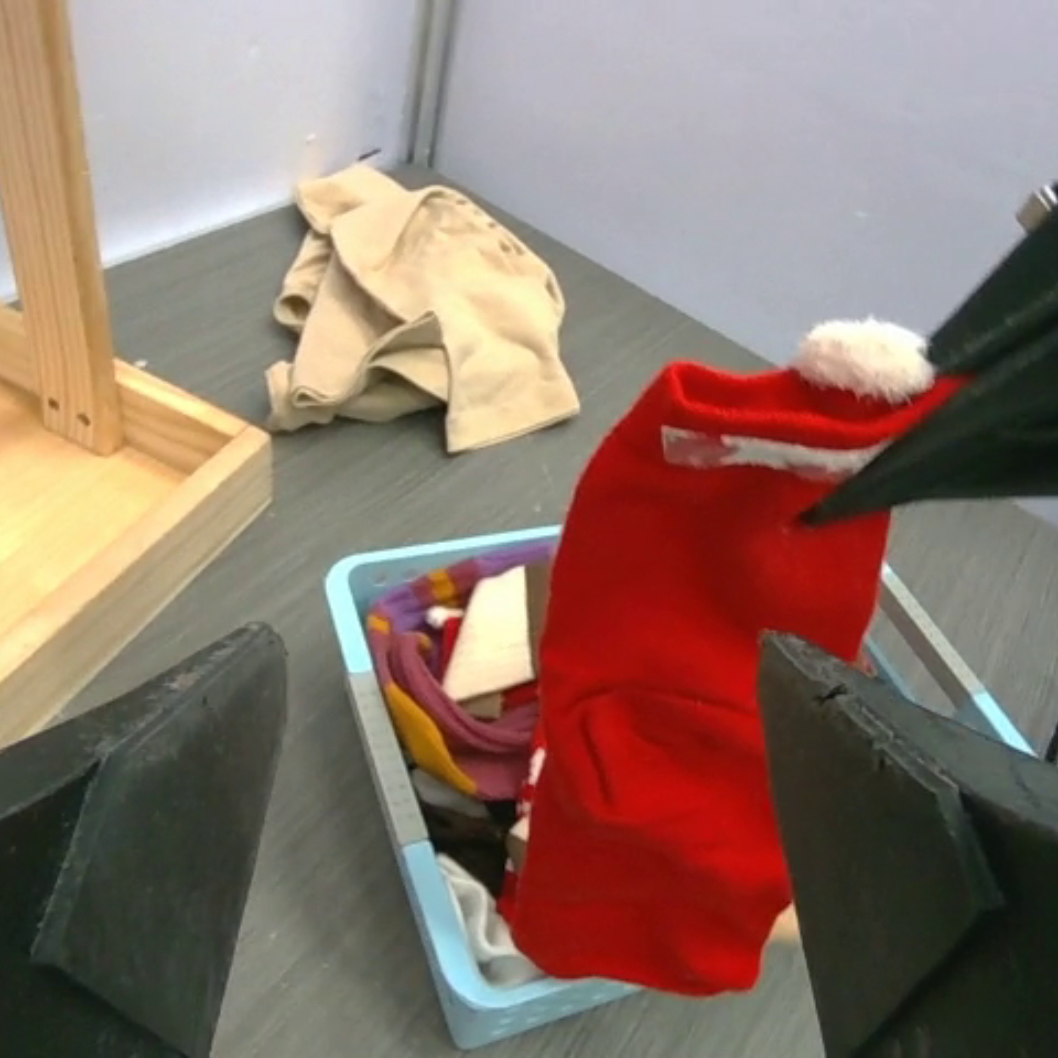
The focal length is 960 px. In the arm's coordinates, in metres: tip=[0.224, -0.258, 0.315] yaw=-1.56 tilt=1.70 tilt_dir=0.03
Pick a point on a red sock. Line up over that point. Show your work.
Red sock: at (695, 571)
Going straight down, the gripper lands: below the image
Offset right in the image: about 0.043 m
Offset up in the image: about 0.048 m
Image right, in the arm's axes = (cos(yaw), sin(yaw)) = (cos(-1.56), sin(-1.56)) = (0.011, -1.000)
Image up, in the arm's axes = (-sin(yaw), cos(yaw)) = (1.000, 0.011)
Move = offset right * image right + offset up * image up = 0.043 * (0.011, -1.000) + 0.048 * (1.000, 0.011) = (0.048, -0.042) m
Goal = tip + move = (0.224, -0.258) + (0.048, -0.042) = (0.272, -0.300) m
Length of the move = sqrt(0.048^2 + (-0.042)^2) = 0.064 m
Already lined up (within 0.02 m)? 0.064 >= 0.02, so no
